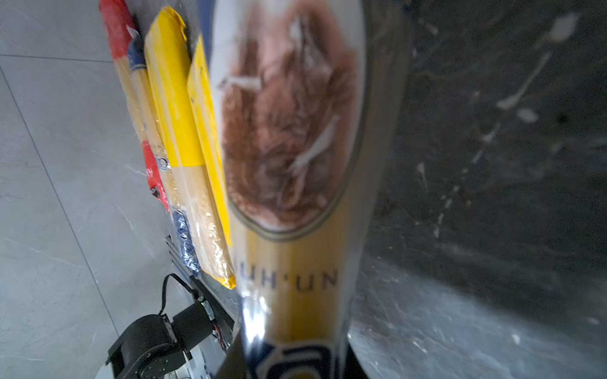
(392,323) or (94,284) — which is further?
(94,284)

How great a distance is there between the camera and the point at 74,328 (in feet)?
1.73

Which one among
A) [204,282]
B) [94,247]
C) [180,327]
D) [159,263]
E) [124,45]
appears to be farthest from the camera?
[159,263]

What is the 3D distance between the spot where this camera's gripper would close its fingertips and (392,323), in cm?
6.5

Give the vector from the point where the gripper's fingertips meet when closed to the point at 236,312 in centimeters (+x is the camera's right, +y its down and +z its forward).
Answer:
(-8.3, 12.7, 23.4)

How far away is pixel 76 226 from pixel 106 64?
36.9cm

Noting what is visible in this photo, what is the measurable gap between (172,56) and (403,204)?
22.0 centimetres

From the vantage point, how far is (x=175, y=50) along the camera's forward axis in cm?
19.2

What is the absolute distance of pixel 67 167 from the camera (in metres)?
0.48

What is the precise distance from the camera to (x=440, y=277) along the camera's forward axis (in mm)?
94

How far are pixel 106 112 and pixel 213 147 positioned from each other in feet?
1.77

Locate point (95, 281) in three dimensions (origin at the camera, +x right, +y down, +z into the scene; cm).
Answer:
(-50.0, 22.1, 54.4)

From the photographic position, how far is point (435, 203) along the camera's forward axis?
0.09m

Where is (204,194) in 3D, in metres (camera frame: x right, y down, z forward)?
(-0.091, 0.005, 0.225)

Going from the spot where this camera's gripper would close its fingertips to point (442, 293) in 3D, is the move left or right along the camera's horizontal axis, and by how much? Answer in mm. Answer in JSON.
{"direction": "right", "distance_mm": 69}

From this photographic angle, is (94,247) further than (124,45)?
Yes

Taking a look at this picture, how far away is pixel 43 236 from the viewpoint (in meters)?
0.47

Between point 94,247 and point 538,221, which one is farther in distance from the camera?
point 94,247

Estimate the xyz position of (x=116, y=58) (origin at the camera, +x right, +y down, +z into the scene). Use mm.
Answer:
(-234, -166, 286)

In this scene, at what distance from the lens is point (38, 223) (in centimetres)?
46.3

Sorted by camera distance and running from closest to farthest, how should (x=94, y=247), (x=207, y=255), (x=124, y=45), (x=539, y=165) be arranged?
1. (x=539, y=165)
2. (x=207, y=255)
3. (x=124, y=45)
4. (x=94, y=247)

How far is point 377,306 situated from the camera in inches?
4.77

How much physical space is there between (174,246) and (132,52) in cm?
46.9

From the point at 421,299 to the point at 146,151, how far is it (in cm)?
36.6

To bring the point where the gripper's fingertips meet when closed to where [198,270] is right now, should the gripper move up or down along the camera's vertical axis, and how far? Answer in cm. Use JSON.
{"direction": "down", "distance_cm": 6.0}

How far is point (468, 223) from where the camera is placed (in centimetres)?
8.1

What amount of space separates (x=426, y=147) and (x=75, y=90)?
2.253ft
